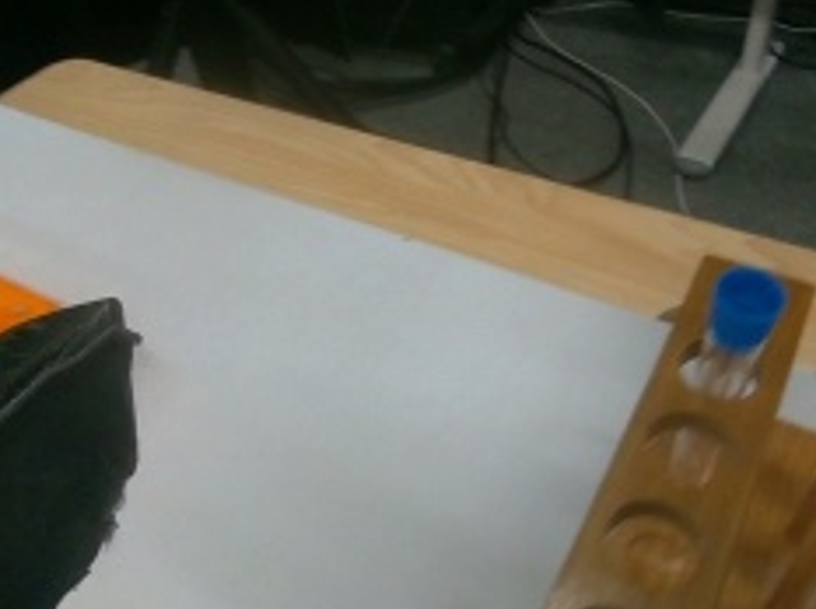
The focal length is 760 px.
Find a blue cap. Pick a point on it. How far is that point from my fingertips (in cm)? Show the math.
Where the fingertips would meet: at (482, 344), depth ~ 11.2 cm
Blue cap: at (751, 292), depth ~ 18.2 cm
Ahead = object depth - fingertip depth = 18.2 - 11.2 = 7.0 cm
Right of the fingertips ~ 7.0 cm
Down from the fingertips ~ -0.7 cm
Straight-line distance = sqrt(ahead**2 + right**2 + down**2) = sqrt(7.0**2 + 7.0**2 + (-0.7)**2) = 9.9 cm
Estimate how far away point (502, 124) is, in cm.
158.2
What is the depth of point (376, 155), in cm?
48.7
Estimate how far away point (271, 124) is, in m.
0.525
